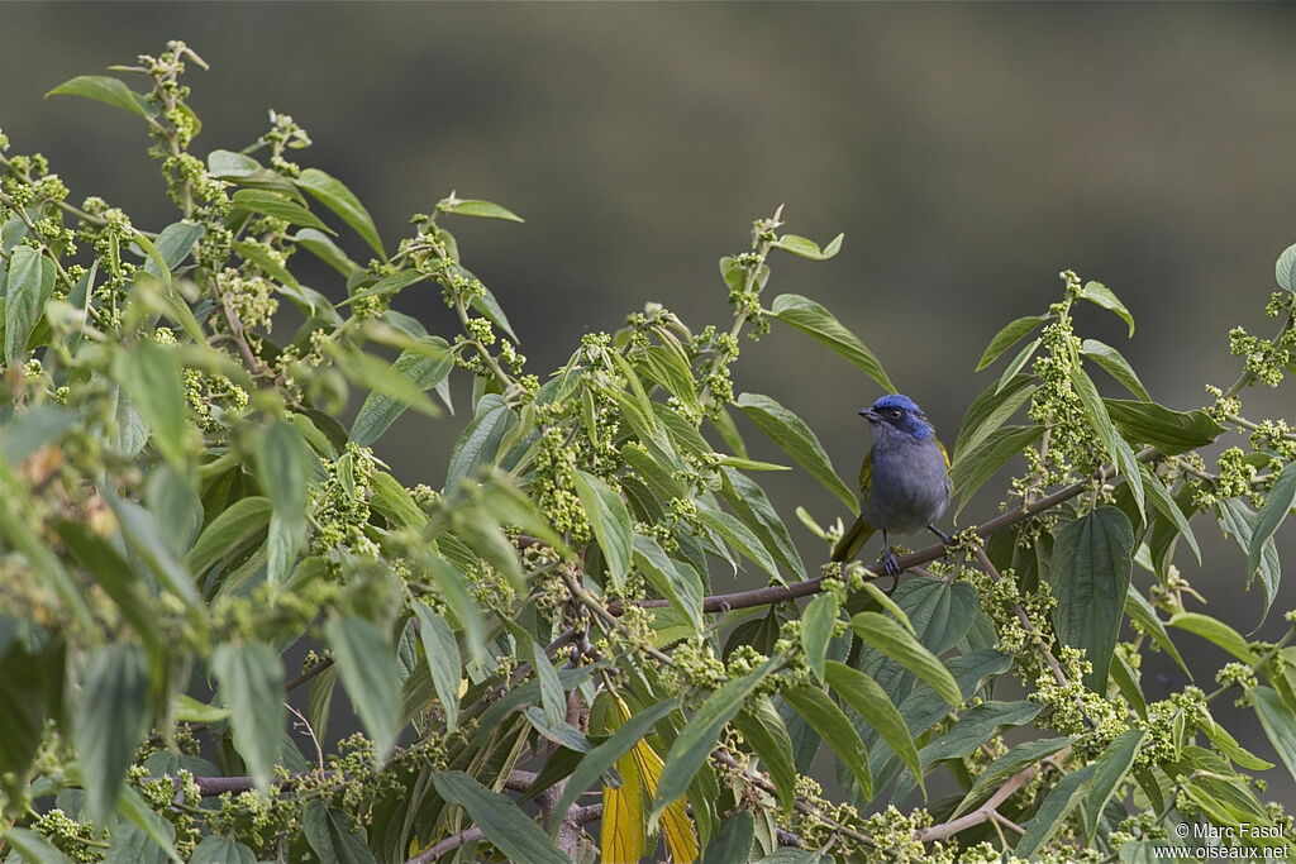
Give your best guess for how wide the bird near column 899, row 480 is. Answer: around 51 millimetres
